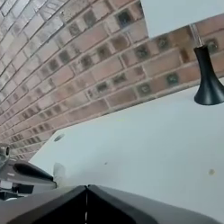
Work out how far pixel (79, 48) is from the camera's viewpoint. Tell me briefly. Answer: About 46.6 centimetres from the camera.
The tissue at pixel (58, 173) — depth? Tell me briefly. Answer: Depth: 25.2 centimetres.
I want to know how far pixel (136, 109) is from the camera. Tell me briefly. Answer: Depth: 48.8 centimetres.
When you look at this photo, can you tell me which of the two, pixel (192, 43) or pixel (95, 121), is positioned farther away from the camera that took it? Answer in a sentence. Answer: It would be pixel (95, 121).
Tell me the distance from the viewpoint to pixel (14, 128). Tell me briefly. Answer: Close to 83.2 centimetres.
